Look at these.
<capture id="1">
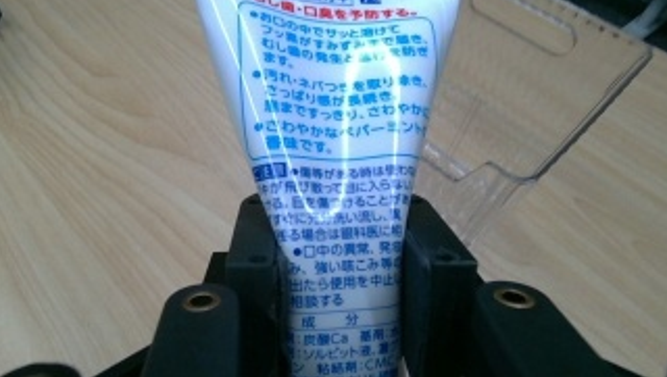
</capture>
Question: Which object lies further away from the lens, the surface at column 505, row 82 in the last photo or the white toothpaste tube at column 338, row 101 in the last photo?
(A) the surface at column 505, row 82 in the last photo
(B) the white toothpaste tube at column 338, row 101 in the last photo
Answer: (A)

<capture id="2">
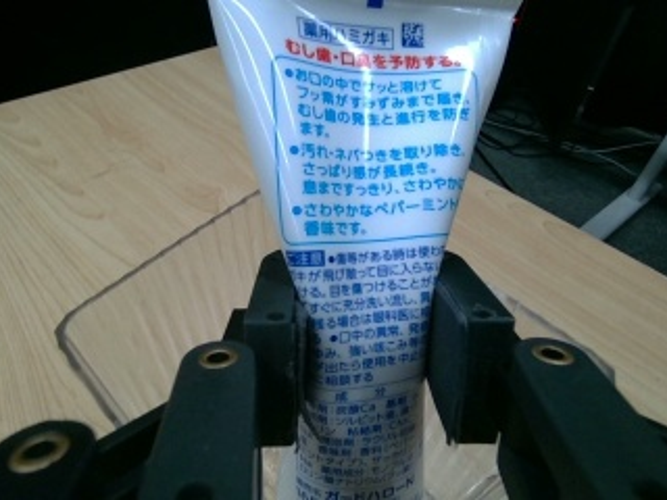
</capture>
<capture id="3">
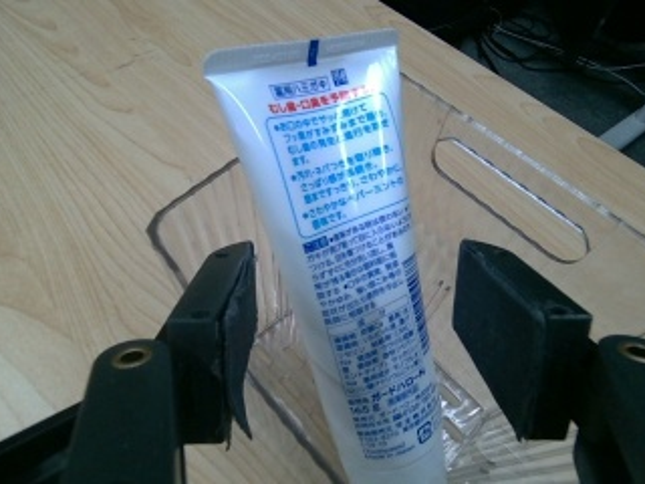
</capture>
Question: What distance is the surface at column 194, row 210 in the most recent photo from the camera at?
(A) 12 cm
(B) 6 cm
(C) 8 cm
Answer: (A)

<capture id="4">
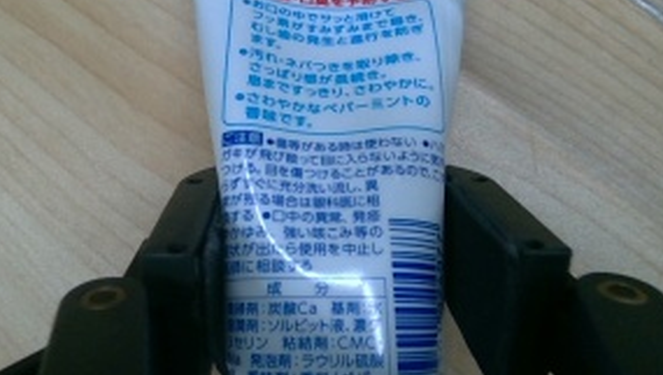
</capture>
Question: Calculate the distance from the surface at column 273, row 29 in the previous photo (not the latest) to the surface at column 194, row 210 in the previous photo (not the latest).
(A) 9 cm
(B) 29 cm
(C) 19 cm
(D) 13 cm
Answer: (B)

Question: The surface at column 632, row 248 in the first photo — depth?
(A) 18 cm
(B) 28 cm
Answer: (B)

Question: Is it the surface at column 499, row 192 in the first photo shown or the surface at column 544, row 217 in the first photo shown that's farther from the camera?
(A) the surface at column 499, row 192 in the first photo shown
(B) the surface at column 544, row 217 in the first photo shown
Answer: (B)

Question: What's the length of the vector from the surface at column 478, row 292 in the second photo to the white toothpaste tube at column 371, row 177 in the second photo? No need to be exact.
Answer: 3 cm

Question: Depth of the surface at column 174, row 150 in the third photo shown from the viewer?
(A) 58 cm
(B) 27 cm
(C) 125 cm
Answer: (B)

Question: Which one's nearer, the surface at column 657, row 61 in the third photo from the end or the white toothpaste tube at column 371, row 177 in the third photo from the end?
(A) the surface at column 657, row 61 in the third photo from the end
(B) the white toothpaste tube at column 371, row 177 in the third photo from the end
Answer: (B)

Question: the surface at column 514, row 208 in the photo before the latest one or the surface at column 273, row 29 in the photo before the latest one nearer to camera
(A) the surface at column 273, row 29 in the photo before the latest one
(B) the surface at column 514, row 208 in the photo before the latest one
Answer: (B)

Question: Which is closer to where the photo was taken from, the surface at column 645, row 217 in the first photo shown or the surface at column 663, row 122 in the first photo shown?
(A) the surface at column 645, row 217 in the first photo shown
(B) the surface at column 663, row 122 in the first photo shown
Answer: (A)

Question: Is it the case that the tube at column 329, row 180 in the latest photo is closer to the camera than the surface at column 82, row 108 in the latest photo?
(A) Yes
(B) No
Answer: (A)

